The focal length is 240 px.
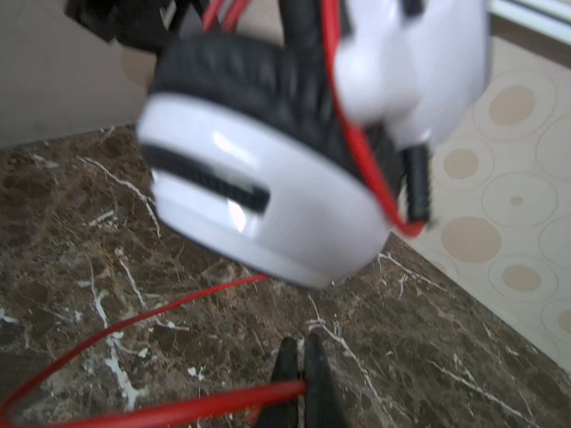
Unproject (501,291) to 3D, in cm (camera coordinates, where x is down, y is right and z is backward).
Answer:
(15.5, 46.1, -47.9)

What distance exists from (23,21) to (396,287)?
0.798 meters

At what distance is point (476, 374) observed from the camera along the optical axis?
1.304ft

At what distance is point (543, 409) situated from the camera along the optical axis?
15.18 inches

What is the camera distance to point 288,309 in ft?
1.278

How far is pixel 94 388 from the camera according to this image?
278mm

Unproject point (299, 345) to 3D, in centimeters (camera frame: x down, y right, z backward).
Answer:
(18.3, 2.3, -35.8)

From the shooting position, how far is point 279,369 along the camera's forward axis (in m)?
0.074

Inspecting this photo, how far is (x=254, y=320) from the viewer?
365 mm

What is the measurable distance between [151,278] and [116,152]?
0.294 m

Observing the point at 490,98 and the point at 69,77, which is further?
the point at 69,77

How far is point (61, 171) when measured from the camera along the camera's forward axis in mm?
452

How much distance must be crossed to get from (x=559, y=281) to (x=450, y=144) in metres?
0.308

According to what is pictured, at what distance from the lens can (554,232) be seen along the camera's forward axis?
389 millimetres

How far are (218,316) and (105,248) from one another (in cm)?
19.8

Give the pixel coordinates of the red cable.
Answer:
[241,396]

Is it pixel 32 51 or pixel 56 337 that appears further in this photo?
pixel 32 51

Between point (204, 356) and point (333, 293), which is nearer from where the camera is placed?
point (204, 356)
